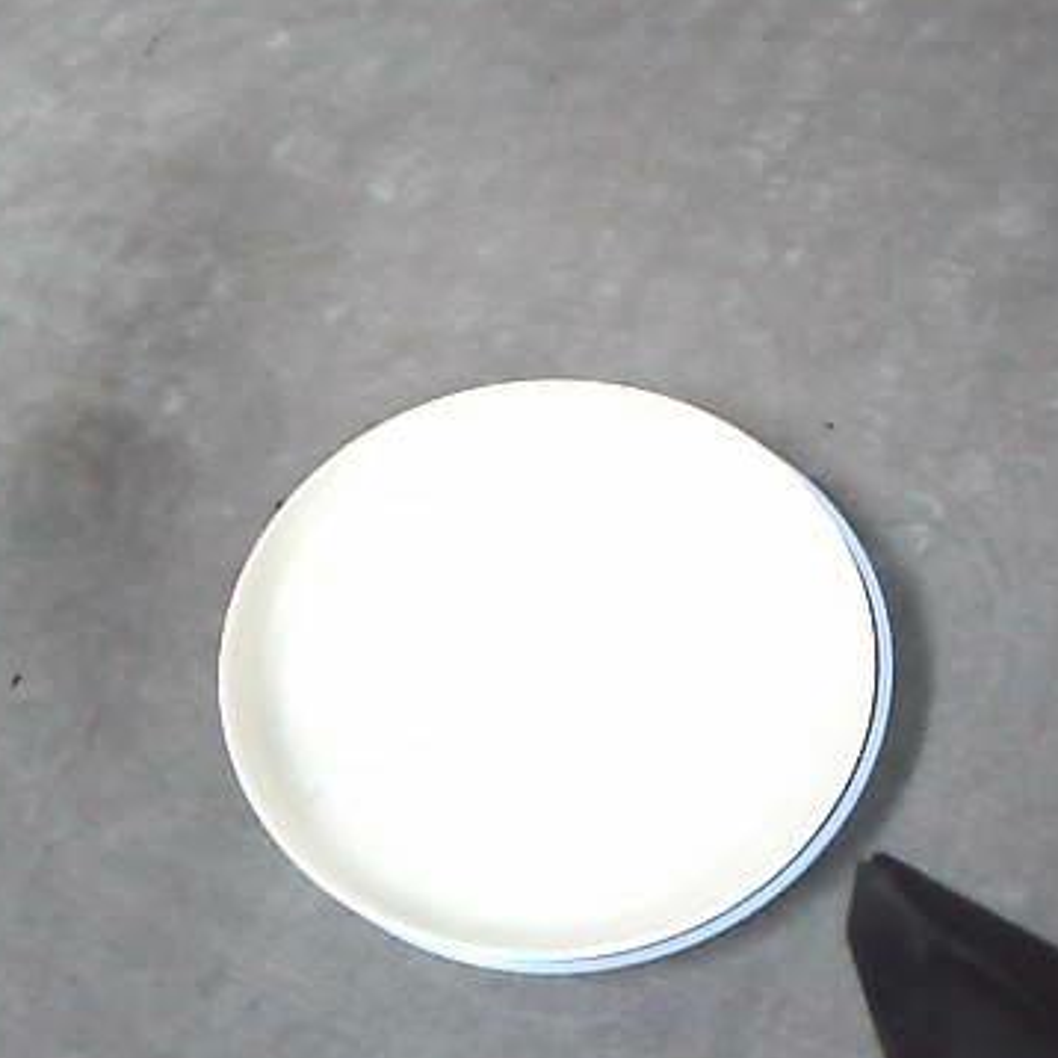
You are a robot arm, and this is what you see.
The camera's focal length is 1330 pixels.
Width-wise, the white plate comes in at 0.21 meters.
